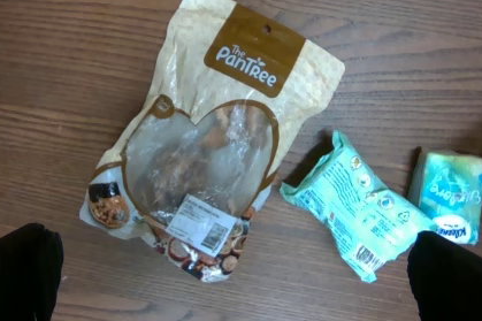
If a hook dragged the teal packet at (374, 221) horizontally until it lined up with the picture's centre, would it move right or left? Return JSON. -> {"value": "left"}
Relative to the teal packet at (374, 221), is the camera's pointing error a leftward one? Return JSON. -> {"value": "yes"}
